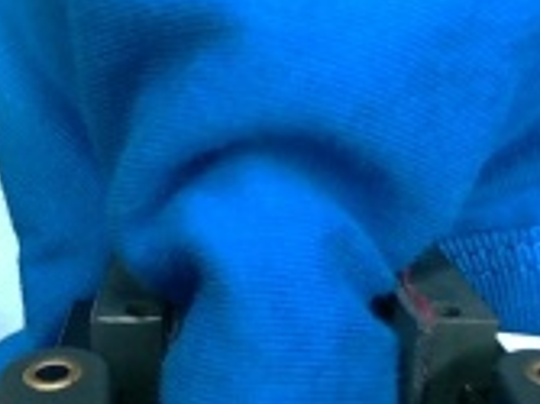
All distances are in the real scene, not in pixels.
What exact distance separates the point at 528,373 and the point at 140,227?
1.76 inches

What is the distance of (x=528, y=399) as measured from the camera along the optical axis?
0.07 m

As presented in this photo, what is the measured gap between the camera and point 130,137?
81 millimetres

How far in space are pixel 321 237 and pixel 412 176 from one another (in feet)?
0.04

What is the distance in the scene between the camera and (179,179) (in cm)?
7.9

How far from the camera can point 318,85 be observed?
0.07 meters

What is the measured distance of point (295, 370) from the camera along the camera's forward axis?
2.77 inches

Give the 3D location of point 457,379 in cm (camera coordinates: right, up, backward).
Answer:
(2.0, -2.0, -7.9)

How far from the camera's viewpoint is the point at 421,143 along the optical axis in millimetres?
81

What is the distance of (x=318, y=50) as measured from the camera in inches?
2.97

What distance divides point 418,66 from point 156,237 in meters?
0.03

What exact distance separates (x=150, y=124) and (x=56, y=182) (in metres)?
0.03

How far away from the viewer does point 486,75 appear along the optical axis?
0.270 ft

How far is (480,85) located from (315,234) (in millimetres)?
26

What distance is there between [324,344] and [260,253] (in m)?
0.01

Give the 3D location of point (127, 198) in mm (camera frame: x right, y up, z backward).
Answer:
(-17, 0, -81)

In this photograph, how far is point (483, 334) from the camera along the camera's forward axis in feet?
0.26

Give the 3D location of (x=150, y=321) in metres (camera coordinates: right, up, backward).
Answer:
(-0.014, -0.014, -0.079)
